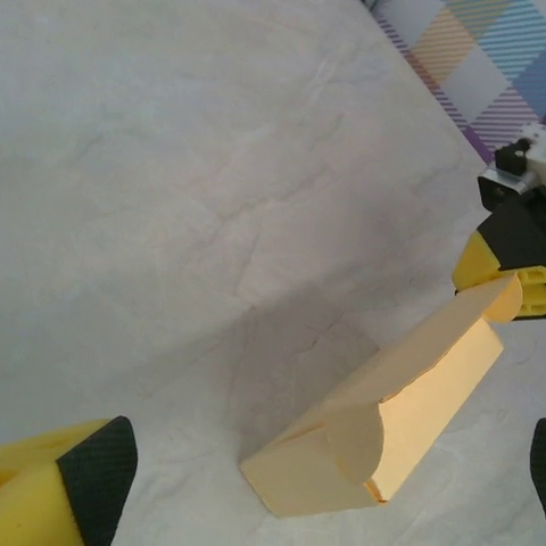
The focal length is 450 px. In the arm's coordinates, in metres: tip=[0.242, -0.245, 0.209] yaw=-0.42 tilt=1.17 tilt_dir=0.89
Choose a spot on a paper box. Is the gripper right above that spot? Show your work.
Paper box: at (347, 455)
Spot straight below the gripper: (134, 540)
Gap right in the picture ~ 0.057 m
Gap up in the picture ~ 0.024 m
Picture right, in the arm's axes = (cos(yaw), sin(yaw)) = (cos(-0.42), sin(-0.42)) = (0.913, -0.408)
Picture up, in the arm's axes = (-sin(yaw), cos(yaw)) = (0.408, 0.913)
Move = gap right * picture right + gap up * picture up = 0.057 * (0.913, -0.408) + 0.024 * (0.408, 0.913) = (0.062, -0.001) m
Target = tip + move = (0.242, -0.245) + (0.062, -0.001) = (0.304, -0.246) m
Length of the move = sqrt(0.062**2 + (-0.001)**2) = 0.062 m
Lined up (within 0.02 m)? 0.062 >= 0.02, so no
